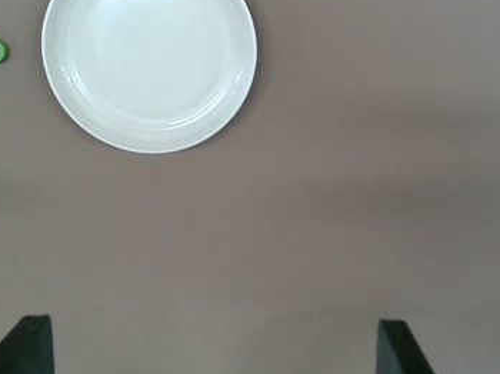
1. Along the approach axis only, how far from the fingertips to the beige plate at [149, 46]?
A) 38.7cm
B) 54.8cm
A
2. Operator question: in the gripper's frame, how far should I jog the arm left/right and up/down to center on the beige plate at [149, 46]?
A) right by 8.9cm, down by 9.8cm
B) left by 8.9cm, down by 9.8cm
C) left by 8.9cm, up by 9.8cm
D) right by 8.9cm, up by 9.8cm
C
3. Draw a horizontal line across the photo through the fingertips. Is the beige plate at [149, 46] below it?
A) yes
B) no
B
